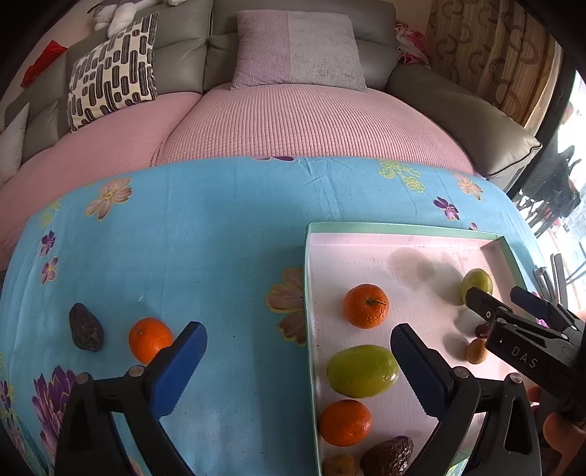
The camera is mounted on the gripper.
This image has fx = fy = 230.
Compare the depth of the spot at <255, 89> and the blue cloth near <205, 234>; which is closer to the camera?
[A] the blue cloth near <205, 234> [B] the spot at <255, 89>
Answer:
A
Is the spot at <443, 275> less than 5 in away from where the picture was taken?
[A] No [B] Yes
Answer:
A
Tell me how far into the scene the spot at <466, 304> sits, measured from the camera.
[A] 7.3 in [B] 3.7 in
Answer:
A
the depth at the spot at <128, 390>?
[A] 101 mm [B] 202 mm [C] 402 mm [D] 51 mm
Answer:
D
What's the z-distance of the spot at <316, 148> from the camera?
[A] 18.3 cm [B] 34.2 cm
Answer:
B
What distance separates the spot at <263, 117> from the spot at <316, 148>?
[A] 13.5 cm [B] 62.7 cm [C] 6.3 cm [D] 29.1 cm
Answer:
A
